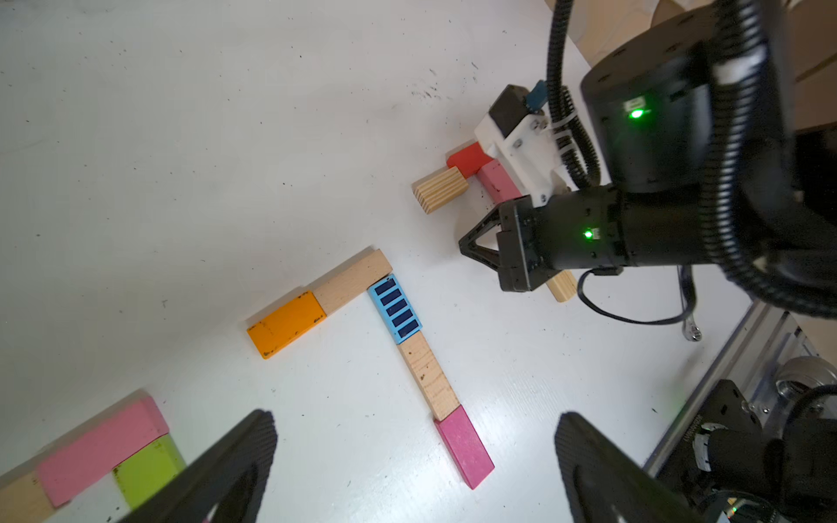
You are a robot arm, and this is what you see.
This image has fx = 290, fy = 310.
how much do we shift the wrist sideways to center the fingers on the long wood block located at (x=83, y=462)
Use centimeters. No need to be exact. left by 22 centimeters
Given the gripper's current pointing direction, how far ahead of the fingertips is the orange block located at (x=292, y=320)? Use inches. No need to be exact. roughly 5 inches
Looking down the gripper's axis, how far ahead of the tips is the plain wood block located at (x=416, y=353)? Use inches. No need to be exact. roughly 6 inches
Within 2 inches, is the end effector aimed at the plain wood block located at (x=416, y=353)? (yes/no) no
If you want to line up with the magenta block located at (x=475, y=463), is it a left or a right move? right
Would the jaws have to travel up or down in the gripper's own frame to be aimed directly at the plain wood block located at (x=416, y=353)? down
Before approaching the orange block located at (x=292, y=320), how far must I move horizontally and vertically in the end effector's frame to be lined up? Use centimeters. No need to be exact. left by 11 centimeters; down by 7 centimeters
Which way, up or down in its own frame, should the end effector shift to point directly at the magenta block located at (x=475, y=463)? down
